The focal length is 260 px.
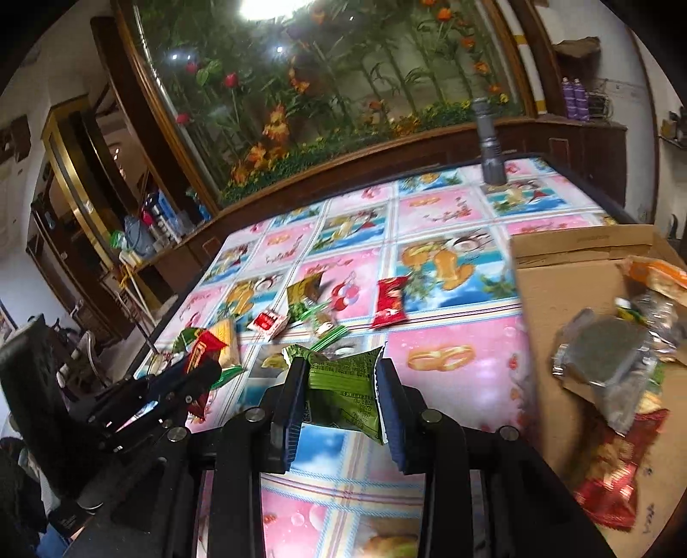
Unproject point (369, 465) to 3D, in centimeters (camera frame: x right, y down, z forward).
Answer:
(2.0, 11.2, 14.8)

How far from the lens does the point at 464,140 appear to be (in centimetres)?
94.9

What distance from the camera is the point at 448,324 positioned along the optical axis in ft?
0.69

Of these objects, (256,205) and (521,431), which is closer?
(521,431)

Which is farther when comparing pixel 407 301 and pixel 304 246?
pixel 304 246

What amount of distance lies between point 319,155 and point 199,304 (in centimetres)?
101.5

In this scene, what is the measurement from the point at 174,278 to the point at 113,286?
83.84 inches

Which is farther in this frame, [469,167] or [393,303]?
[469,167]

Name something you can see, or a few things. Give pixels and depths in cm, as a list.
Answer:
- green snack packet (344, 386): 10.8 cm
- cardboard box (558, 292): 17.3 cm
- red packet (391, 301): 23.5 cm

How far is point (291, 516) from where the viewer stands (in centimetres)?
13.3

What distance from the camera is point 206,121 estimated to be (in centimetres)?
106.2

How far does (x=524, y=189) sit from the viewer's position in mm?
319

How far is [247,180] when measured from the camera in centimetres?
126.7

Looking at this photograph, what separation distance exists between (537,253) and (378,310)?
16.5 centimetres

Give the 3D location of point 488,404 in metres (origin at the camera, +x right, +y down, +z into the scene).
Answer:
(0.100, 0.072, 0.145)

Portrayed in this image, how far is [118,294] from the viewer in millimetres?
2515

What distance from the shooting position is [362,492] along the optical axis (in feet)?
0.44

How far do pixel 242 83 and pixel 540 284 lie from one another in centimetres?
143.0
